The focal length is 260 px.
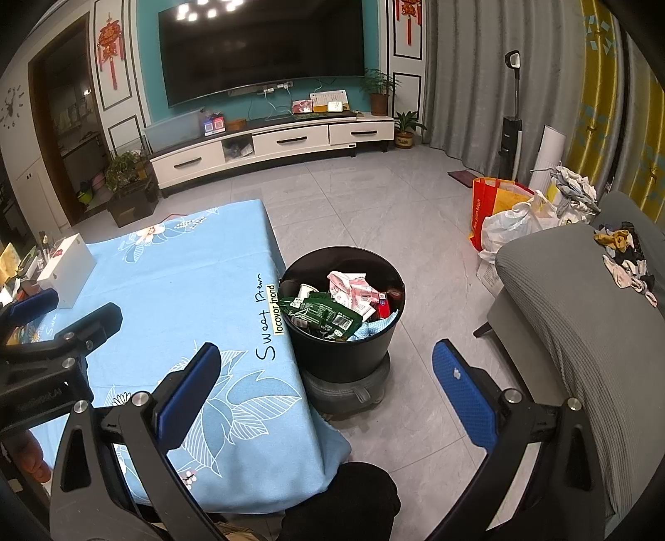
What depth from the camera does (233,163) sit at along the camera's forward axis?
1.765 meters

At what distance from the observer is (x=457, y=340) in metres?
0.801

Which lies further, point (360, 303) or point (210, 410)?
point (360, 303)

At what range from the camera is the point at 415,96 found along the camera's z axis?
6.610 ft

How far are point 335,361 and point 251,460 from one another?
20.9 cm

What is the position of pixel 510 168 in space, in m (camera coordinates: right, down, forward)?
(1.224, -0.691, 1.312)

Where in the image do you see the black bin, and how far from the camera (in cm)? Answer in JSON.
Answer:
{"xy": [341, 358], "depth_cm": 39.1}

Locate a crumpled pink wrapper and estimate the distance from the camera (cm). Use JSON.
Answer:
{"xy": [353, 287], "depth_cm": 48.2}

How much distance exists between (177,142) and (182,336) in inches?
73.77

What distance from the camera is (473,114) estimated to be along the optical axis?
1.648 meters

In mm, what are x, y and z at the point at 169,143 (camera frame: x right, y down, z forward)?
(-1248, -995, 1537)

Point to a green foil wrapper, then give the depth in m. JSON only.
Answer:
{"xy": [321, 314], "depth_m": 0.397}

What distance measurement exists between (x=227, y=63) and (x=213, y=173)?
3.108 feet

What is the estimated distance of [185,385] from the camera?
0.238 ft

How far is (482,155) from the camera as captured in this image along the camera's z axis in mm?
1759

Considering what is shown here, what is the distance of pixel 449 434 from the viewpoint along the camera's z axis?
577 millimetres

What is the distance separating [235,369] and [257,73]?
2111 mm

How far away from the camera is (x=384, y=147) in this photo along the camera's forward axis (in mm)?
2112

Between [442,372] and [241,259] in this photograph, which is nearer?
[442,372]

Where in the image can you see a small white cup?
(305, 291)

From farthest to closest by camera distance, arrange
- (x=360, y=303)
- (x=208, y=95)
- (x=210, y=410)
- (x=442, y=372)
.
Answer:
(x=208, y=95) > (x=360, y=303) > (x=210, y=410) > (x=442, y=372)
